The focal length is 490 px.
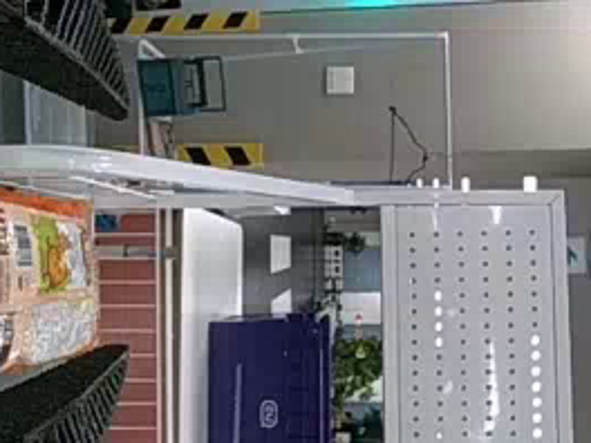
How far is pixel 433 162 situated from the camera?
2.244m

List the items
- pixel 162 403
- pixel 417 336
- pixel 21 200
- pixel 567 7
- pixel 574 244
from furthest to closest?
pixel 574 244, pixel 567 7, pixel 162 403, pixel 417 336, pixel 21 200

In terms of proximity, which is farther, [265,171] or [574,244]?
[574,244]

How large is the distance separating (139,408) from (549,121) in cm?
202.1

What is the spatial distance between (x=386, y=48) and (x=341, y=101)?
317 millimetres

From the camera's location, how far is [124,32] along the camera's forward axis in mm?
2353

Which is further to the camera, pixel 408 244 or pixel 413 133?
pixel 413 133

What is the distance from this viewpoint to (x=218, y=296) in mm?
1507

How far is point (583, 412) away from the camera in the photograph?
2.928 meters

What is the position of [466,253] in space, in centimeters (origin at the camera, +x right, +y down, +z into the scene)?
(18.0, 3.4, 49.9)

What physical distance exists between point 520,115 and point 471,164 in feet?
1.201

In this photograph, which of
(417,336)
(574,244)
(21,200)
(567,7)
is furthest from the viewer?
(574,244)

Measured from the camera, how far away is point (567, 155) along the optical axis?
217.1 cm

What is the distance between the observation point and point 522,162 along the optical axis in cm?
231.4

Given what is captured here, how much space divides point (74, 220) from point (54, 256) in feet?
0.194

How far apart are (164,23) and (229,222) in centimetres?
124.8

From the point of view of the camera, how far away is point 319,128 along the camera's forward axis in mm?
2243

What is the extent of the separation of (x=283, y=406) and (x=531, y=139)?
5.158 feet

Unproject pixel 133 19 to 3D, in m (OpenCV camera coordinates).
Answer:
(-0.776, -0.973, 2.375)

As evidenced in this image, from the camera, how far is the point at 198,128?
2.339m

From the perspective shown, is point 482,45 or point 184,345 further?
point 482,45

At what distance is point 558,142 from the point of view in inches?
81.33

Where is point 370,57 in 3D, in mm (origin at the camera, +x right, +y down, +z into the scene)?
(345, -753, 2216)
